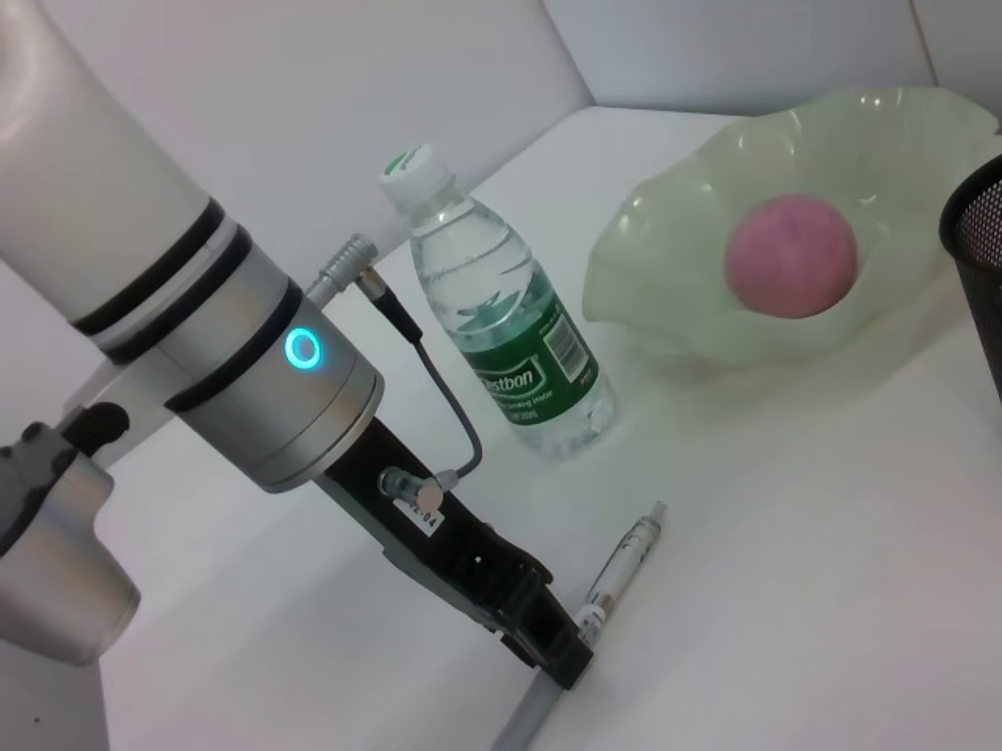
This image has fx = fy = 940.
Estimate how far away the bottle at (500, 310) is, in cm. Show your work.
Real size ~ 18.0 cm
Edges: (402, 154), (585, 446)
Apparent size = sqrt((585 - 402)**2 + (446 - 154)**2) = 345 px
Depth = focal length * real size / apparent size = 940 * 18.0 / 345 = 49.0 cm
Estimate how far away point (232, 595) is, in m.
0.58
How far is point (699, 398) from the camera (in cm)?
49.5
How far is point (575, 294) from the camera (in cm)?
65.3
